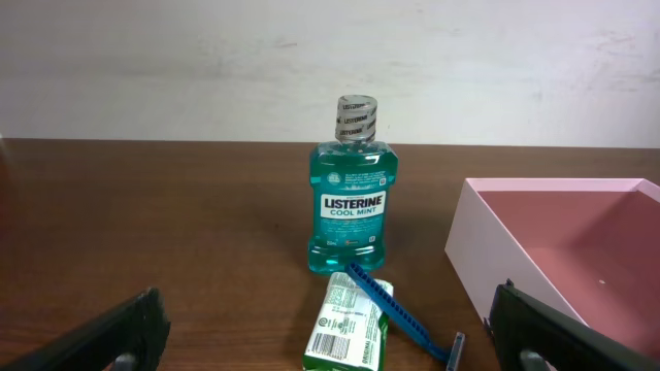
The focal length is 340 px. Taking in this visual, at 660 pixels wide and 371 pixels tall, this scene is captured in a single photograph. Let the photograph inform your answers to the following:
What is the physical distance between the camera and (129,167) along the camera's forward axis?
0.519 meters

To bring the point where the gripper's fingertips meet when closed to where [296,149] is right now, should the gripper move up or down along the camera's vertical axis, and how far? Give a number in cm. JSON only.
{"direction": "up", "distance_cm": 9.8}

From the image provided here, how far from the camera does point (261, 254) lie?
359mm

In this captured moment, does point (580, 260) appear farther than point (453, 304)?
Yes

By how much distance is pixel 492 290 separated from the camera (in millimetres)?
281

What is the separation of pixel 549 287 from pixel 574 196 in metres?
0.176

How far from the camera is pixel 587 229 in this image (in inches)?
14.43

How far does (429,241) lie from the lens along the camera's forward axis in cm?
38.7

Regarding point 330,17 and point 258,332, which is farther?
point 330,17

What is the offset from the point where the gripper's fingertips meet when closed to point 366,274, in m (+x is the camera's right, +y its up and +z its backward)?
(0.030, -0.038, -0.175)

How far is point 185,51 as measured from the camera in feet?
1.784

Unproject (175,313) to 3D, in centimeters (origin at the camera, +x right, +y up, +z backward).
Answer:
(-13.5, -11.1, -28.9)

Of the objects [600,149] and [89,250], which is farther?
[600,149]

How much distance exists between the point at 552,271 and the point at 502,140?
0.362 meters

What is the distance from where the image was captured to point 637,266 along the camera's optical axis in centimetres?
33.9

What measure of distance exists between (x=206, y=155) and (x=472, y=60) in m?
0.480

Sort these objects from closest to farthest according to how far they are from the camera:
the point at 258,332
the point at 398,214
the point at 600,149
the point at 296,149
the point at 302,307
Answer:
1. the point at 258,332
2. the point at 302,307
3. the point at 398,214
4. the point at 296,149
5. the point at 600,149

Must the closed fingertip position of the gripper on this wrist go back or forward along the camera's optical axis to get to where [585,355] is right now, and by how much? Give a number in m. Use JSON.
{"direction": "back", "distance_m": 0.034}

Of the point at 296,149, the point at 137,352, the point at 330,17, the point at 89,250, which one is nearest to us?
the point at 137,352

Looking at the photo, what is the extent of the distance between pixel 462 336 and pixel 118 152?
0.584 meters

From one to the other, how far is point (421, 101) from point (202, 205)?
1.340 ft

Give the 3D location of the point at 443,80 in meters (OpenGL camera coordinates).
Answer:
(0.197, 0.184, -0.582)

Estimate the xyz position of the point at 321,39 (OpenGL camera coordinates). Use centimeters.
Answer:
(-1.6, 23.7, -54.1)

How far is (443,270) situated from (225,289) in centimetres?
22.0

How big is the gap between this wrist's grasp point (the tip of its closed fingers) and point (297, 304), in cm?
22.2

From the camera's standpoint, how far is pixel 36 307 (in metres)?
0.289

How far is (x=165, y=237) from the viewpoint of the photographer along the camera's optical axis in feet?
1.232
